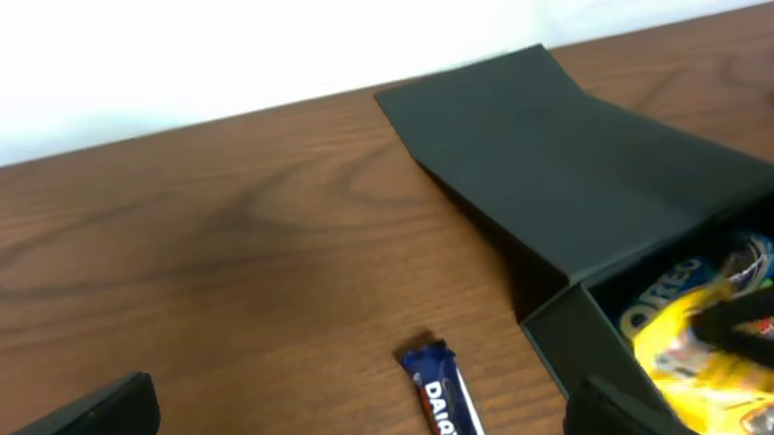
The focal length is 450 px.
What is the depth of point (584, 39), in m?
0.53
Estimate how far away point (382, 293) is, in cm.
33.2
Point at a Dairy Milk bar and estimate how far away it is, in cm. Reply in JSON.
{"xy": [450, 426], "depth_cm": 27.3}
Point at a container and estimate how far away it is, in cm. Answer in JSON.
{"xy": [575, 143], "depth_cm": 38.3}
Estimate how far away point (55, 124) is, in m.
0.37
